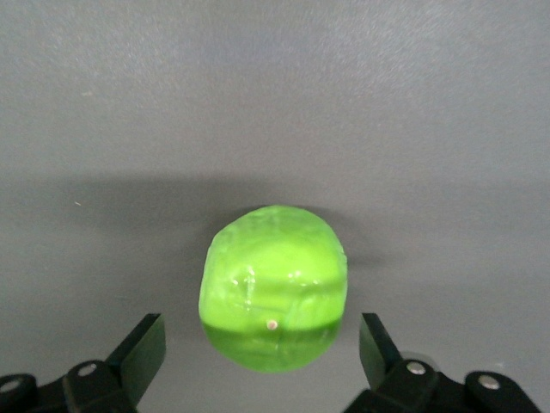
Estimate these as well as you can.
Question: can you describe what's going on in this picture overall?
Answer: a bright green, shiny, rounded object sits on a plain grey surface. two dark gripper fingers come in from the bottom left and bottom right corners, and a soft shadow runs behind the object.

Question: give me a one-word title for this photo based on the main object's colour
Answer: green

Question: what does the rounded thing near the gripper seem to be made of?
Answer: it looks like smooth, glossy plastic or something similar.

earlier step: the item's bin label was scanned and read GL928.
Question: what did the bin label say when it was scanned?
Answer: it read GL928

Question: Is the spot at (359, 83) more in the foreground than the apple at (273, 297)? Return a boolean.
Answer: False

